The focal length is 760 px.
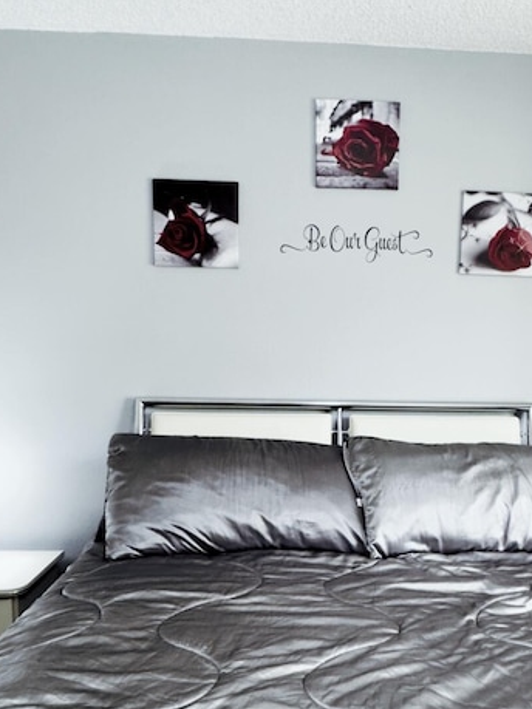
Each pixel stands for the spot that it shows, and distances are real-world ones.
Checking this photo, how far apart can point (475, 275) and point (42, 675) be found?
2.01 meters

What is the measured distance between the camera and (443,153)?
2782 millimetres

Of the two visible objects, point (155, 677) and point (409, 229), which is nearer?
point (155, 677)

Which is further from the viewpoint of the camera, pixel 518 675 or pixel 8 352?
pixel 8 352

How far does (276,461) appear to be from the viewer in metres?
2.33

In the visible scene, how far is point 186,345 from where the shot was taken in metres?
2.80

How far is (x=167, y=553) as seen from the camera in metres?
2.18

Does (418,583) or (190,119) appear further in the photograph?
(190,119)

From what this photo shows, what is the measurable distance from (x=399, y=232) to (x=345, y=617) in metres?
1.54

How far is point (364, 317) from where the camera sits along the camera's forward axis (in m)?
2.79

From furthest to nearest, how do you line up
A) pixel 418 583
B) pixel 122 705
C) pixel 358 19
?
pixel 358 19, pixel 418 583, pixel 122 705

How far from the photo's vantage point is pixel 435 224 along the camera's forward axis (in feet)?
9.12

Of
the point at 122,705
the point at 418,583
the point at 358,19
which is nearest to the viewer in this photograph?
the point at 122,705

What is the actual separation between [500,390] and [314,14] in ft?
4.59

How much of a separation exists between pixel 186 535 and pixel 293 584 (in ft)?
1.34

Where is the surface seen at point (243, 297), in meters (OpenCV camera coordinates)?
(-0.07, -0.19, 2.79)

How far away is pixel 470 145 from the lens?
9.12 feet

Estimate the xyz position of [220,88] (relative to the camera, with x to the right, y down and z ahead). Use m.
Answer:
(-0.14, -0.89, 2.79)

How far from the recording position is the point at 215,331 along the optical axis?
2800 mm

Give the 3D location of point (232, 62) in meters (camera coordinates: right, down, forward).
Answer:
(-0.10, -0.98, 2.79)

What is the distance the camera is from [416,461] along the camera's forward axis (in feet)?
7.46

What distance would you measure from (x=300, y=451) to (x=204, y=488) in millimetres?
336

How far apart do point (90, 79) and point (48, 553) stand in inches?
64.0
